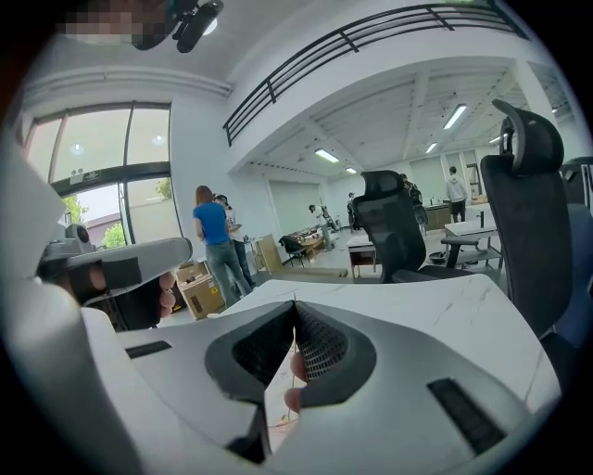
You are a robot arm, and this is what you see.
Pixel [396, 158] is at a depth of four hundred fifty-eight centimetres.
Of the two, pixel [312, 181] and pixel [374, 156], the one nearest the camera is pixel [374, 156].
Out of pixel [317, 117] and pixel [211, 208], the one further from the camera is pixel [317, 117].
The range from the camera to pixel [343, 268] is two hundred fifty-five centimetres.
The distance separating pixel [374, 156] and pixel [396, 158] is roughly one hundred thirty-six centimetres.
